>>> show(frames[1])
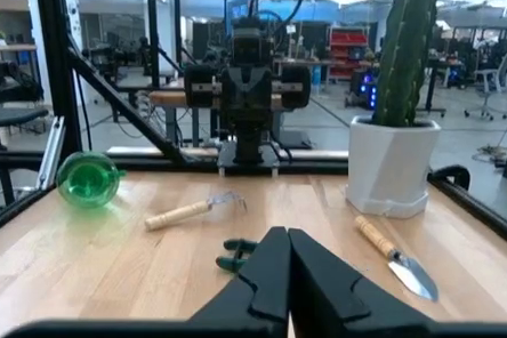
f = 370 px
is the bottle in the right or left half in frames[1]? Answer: left
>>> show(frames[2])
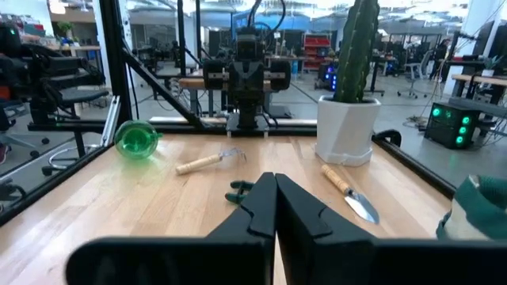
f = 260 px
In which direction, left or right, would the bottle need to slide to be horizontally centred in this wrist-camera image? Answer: right
